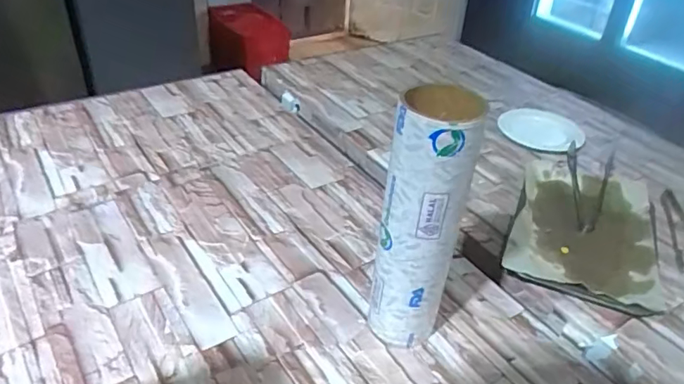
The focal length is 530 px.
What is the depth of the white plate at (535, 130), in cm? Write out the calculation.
Edge pixels: (496, 121), (585, 140)
Real size ≈ 18.9 cm
Size in the image = sqrt((585 - 496)^2 + (140 - 121)^2) = 91 px
Depth = focal length * real size / size in the image = 530 * 18.9 / 91 = 110.1 cm
